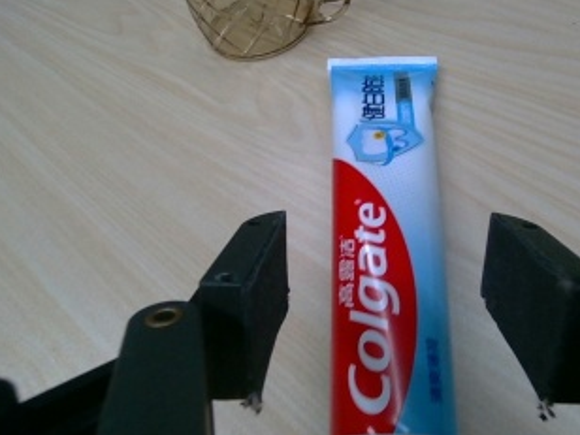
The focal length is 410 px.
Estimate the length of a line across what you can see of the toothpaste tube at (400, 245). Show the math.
Real size ≈ 3.9 cm
Edge pixels: (334, 247), (444, 245)
Apparent size = sqrt((444 - 334)^2 + (247 - 245)^2) = 110 px
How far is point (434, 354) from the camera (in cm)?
12.1
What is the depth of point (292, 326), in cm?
15.9
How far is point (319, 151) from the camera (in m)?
0.204
